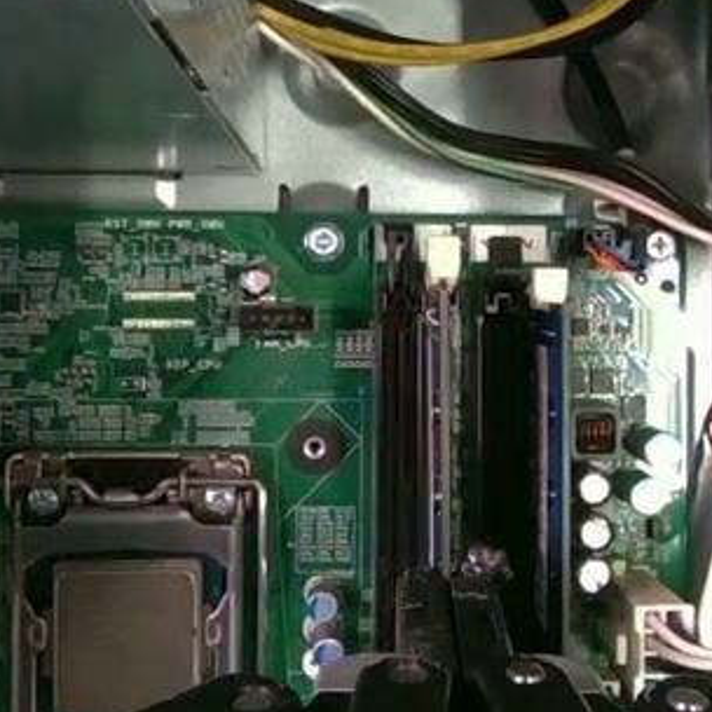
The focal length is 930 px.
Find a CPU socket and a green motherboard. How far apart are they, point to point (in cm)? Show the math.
CPU socket: pixel (141, 551), depth ≈ 18.8 cm
Green motherboard: pixel (1, 478), depth ≈ 19.2 cm
Gap in the image plane ≈ 3.3 cm
Depth gap = 19.2 − 18.8 = 0.4 cm
Distance = √(gap in the image plane² + depth gap²) = √(3.3² + 0.4²) = 3.3 cm
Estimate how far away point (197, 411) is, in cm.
19.5
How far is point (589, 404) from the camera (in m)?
0.196
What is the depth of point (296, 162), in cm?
20.8
